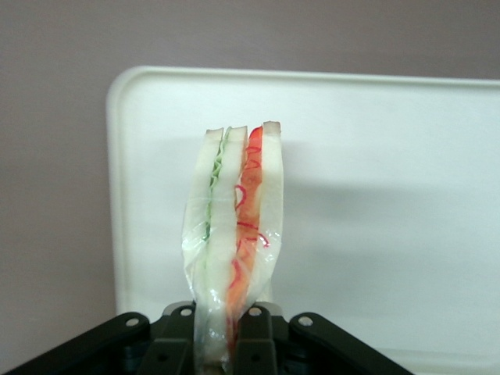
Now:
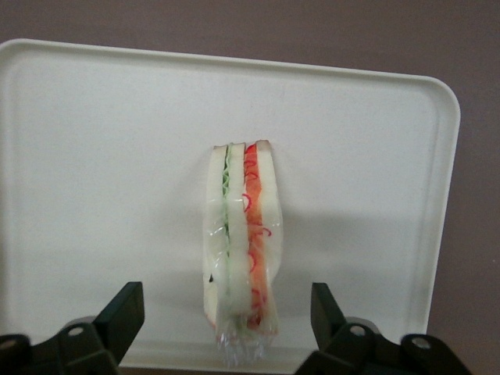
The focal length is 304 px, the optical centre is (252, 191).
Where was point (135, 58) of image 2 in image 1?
[250, 78]
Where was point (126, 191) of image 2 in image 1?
hidden
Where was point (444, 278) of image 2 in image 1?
out of view
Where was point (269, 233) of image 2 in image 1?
moved
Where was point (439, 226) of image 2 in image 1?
out of view
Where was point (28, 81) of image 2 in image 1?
[152, 105]
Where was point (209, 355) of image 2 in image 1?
hidden
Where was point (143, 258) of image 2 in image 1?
hidden
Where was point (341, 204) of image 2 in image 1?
[449, 213]
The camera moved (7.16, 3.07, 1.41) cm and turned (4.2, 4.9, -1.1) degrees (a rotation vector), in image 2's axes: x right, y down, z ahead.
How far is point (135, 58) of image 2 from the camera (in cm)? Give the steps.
Same point in image 1: (250, 78)
Lens distortion: small
Corrected for the turn = (250, 78) rotated by (-4.2, -4.9, 1.1) degrees = (226, 102)
Shift in x = 226 - 135 = 91 px
Pixels from centre = 226 - 252 = -26 px
Depth = (focal length * move right - pixels from centre * move ahead) / shift = (304 * 7.16 - (-26) * 1.41) / 91 = (2176.64 - (-36.66)) / 91 = 2213.3 / 91 = 24.3 cm
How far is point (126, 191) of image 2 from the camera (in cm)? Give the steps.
Same point in image 1: hidden, so can't triangulate
Depth ~ 25.2 cm
